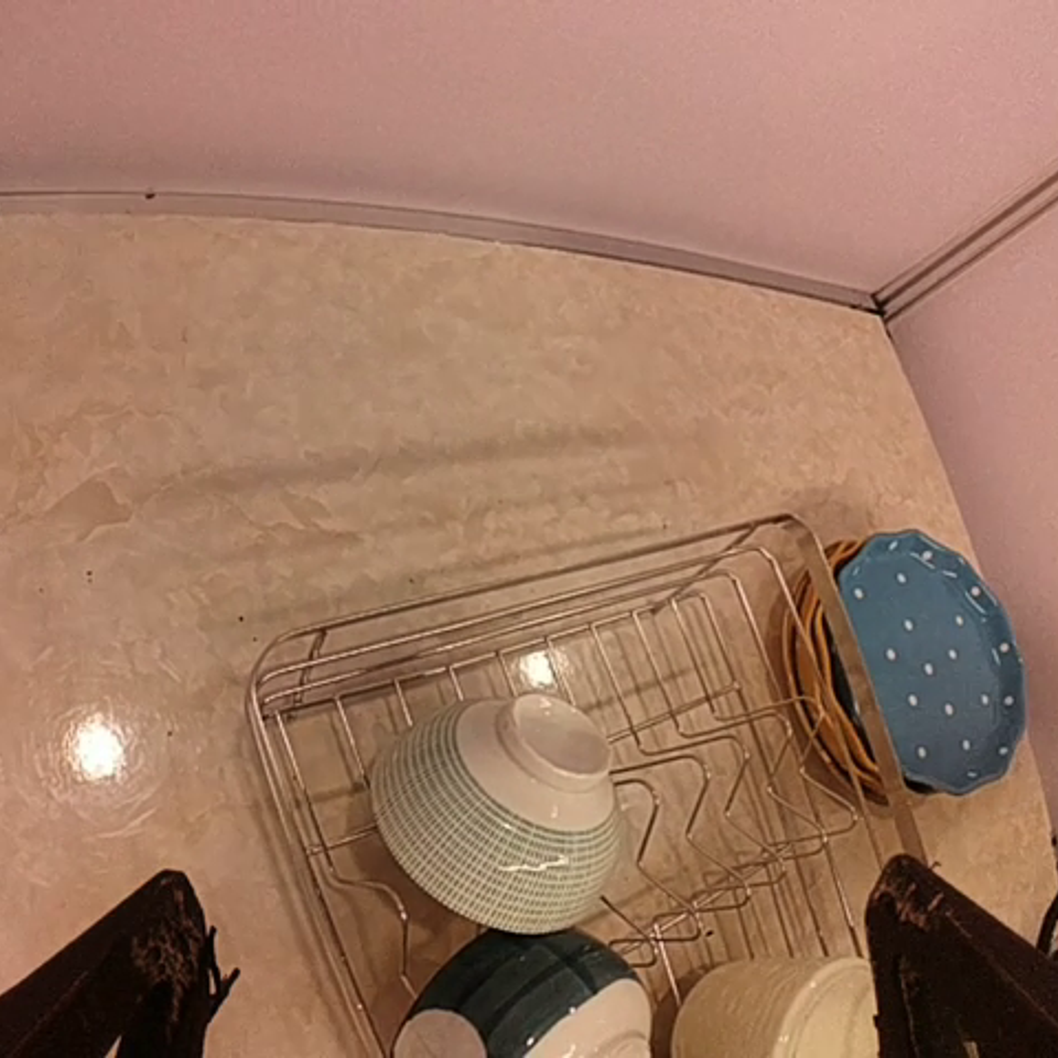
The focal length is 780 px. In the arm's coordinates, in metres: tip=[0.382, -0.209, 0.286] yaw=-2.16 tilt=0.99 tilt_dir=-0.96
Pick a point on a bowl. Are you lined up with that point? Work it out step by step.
Bowl: at (490, 794)
Going straight down, the gripper lands at: (242, 876)
Offset right in the picture ≈ 0.072 m
Offset up in the picture ≈ 0.036 m
Picture right, in the arm's axes = (cos(yaw), sin(yaw)) = (cos(-2.16), sin(-2.16)) = (-0.556, -0.831)
Picture up, in the arm's axes = (-sin(yaw), cos(yaw)) = (0.831, -0.556)
Move = offset right * picture right + offset up * picture up = 0.072 * (-0.556, -0.831) + 0.036 * (0.831, -0.556) = (-0.010, -0.080) m
Goal = tip + move = (0.382, -0.209) + (-0.010, -0.080) = (0.372, -0.289) m
Length of the move = sqrt((-0.010)^2 + (-0.080)^2) = 0.081 m
Lined up (within 0.02 m)? 0.081 >= 0.02, so no
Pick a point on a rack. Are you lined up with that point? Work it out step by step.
Rack: at (754, 854)
Going straight down, the gripper lands at: (242, 876)
Offset right in the picture ≈ 0.308 m
Offset up in the picture ≈ 0.011 m
Picture right, in the arm's axes = (cos(yaw), sin(yaw)) = (cos(-2.16), sin(-2.16)) = (-0.556, -0.831)
Picture up, in the arm's axes = (-sin(yaw), cos(yaw)) = (0.831, -0.556)
Move = offset right * picture right + offset up * picture up = 0.308 * (-0.556, -0.831) + 0.011 * (0.831, -0.556) = (-0.162, -0.262) m
Goal = tip + move = (0.382, -0.209) + (-0.162, -0.262) = (0.220, -0.471) m
Length of the move = sqrt((-0.162)^2 + (-0.262)^2) = 0.308 m
Lined up (within 0.02 m)? 0.308 >= 0.02, so no
